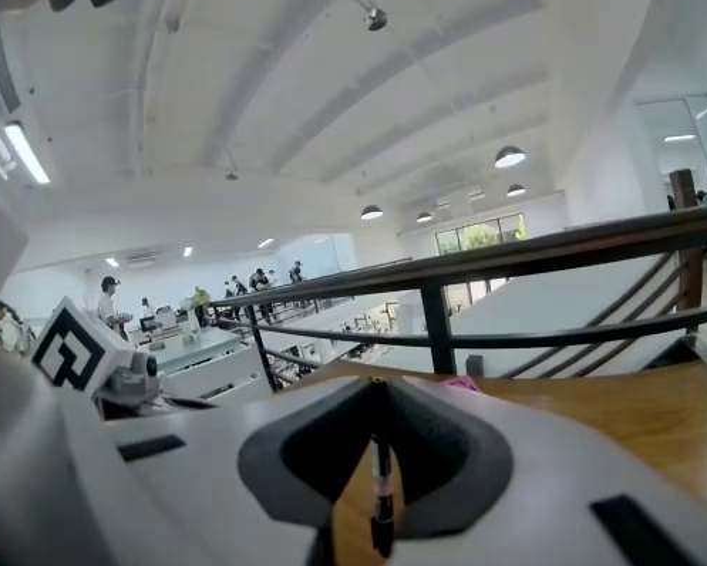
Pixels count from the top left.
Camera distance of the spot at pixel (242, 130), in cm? 284.3 centimeters
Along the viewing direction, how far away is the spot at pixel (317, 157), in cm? 407.1 centimeters
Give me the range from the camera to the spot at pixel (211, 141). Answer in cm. 281.2 centimeters
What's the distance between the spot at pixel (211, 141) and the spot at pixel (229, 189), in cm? 119.7 centimeters
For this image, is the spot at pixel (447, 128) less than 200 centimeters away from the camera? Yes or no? No
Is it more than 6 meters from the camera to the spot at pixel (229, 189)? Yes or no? No
